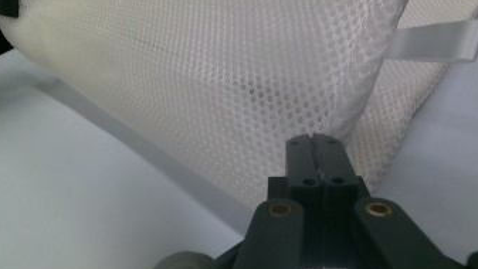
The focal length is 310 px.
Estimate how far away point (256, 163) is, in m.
0.144
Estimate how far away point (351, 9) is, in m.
0.132
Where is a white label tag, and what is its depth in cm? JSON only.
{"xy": [437, 40], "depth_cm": 11.2}
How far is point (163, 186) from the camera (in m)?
0.202
